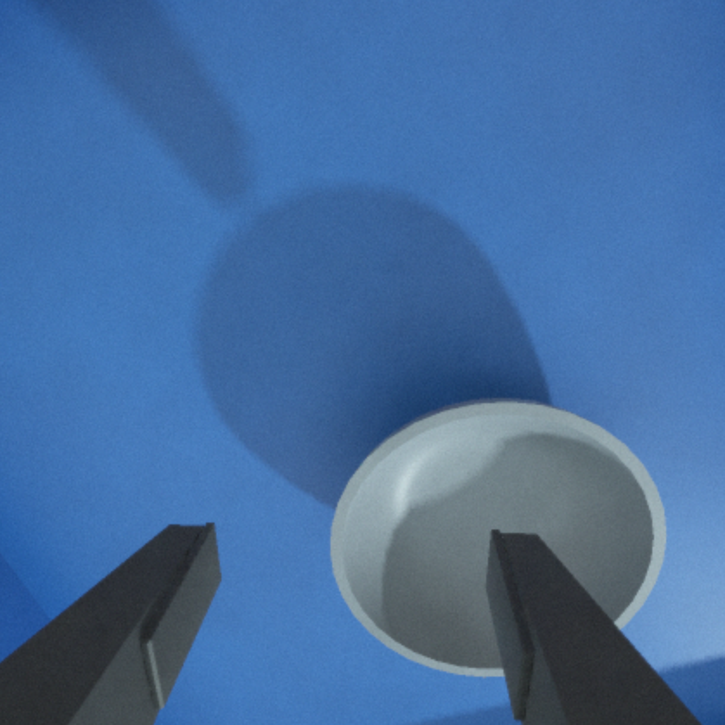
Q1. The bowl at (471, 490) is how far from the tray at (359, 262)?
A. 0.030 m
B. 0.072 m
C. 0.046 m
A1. B

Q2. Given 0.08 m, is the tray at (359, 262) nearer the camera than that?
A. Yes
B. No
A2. B

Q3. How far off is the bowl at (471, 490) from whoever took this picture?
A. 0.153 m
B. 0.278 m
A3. A

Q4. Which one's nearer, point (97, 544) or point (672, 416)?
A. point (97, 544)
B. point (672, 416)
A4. B

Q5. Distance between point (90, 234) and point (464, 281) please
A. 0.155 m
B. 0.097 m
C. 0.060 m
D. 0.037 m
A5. B

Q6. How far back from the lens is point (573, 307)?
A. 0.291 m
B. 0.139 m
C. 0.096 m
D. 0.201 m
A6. B

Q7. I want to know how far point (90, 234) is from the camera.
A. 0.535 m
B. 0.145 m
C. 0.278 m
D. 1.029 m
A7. B

